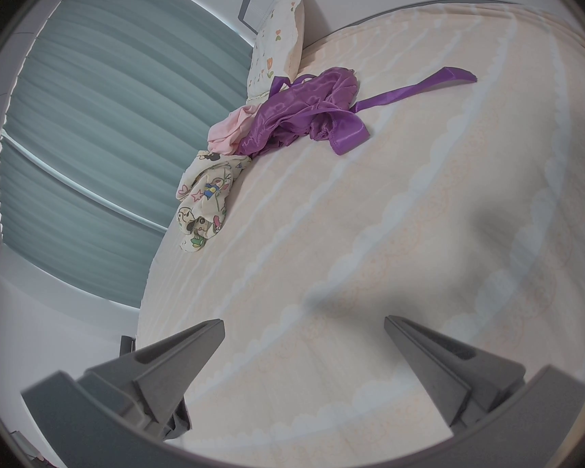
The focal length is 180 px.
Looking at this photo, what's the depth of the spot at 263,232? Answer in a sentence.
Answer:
It's about 21.0 centimetres away.
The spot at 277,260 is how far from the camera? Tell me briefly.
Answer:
Roughly 17.4 centimetres from the viewpoint.
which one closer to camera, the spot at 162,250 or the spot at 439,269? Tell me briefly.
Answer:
Closer: the spot at 439,269
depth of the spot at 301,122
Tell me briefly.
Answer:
About 20.8 centimetres.
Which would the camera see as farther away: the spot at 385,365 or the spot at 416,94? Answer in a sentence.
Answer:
The spot at 416,94 is deeper.
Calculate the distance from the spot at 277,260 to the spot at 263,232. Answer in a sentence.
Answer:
It's about 5.0 centimetres.
